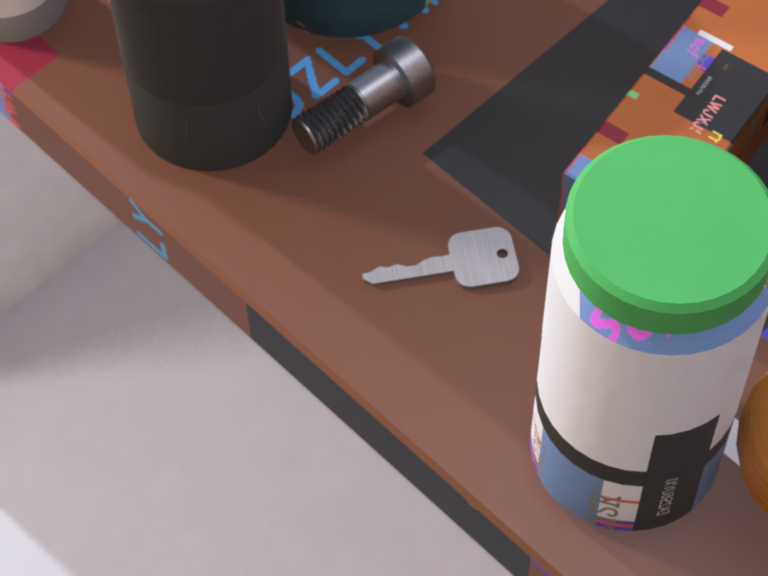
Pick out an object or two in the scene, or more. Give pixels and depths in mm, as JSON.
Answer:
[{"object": "key", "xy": [462, 262], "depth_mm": 674}, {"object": "jar", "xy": [649, 330], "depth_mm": 511}]

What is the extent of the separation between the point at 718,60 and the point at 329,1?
0.477 ft

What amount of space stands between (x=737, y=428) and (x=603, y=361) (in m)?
0.13

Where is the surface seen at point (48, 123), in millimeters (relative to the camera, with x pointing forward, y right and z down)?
(714, -127, -62)

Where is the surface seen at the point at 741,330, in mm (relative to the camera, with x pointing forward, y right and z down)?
(519, 98, 12)

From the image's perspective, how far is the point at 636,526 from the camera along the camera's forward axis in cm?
61.3

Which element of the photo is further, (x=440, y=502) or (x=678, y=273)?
(x=440, y=502)

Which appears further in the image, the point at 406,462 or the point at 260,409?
the point at 260,409

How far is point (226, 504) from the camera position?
138.0 cm

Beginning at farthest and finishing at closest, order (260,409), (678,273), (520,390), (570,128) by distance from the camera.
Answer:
(260,409)
(570,128)
(520,390)
(678,273)

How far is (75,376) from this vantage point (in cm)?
143.8

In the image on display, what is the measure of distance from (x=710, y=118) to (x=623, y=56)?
2.86 inches

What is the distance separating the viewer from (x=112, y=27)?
2.415ft

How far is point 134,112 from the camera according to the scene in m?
0.70

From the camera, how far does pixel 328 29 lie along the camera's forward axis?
0.72m

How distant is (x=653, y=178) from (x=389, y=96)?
0.635 feet

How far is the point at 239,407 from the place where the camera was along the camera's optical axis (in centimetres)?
142.2

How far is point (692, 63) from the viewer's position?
0.68m
